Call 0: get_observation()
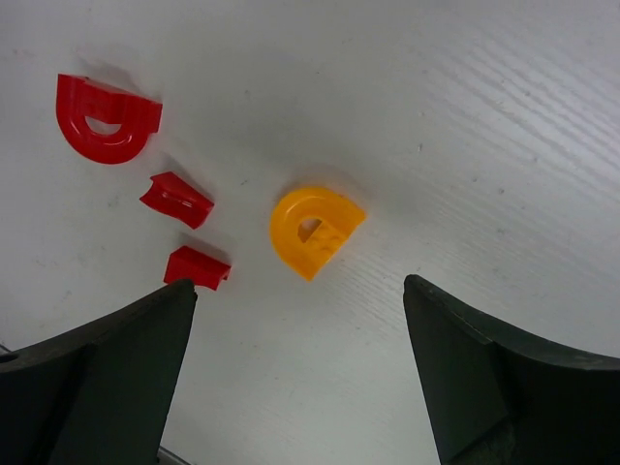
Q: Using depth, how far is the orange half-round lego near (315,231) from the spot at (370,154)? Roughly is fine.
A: I'd say 0.05m.
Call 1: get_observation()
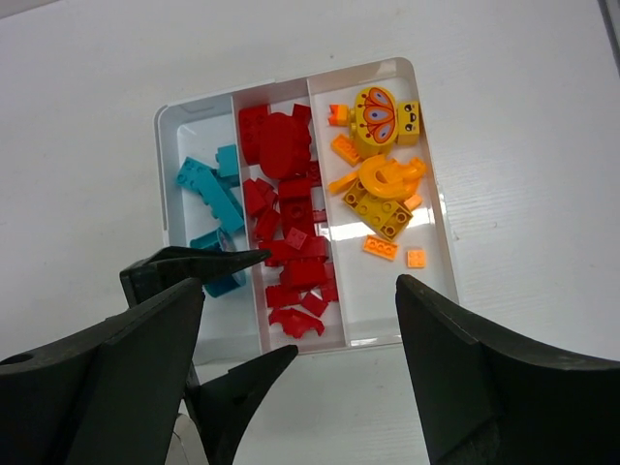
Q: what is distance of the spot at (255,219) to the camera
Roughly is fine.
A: 0.39m, roughly.
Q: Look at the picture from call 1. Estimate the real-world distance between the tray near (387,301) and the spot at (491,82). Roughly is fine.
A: That's roughly 0.24m.
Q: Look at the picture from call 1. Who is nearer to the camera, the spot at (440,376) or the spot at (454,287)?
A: The spot at (440,376) is closest.
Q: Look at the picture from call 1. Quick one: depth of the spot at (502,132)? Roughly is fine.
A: 0.37m.
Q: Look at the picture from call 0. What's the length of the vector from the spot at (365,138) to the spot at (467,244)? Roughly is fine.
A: Roughly 0.07m in a straight line.
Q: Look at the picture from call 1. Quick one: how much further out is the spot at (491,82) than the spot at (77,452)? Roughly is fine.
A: 0.31m more distance.
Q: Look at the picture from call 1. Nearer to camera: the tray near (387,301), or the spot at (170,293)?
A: That's the spot at (170,293).
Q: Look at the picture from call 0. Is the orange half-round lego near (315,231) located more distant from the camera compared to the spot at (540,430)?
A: Yes
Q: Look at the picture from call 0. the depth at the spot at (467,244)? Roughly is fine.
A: That's 0.19m.
